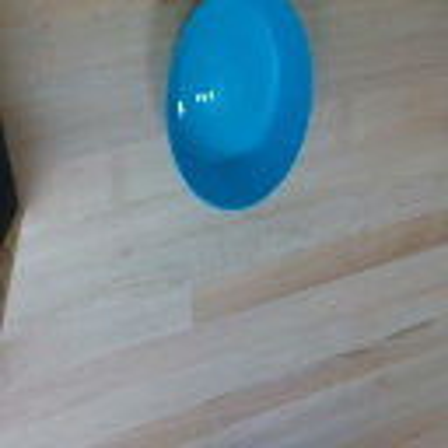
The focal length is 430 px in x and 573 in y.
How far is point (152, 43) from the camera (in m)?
0.306
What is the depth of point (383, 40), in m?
0.362
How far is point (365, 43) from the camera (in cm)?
35.8
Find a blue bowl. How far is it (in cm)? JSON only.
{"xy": [239, 99], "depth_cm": 33.8}
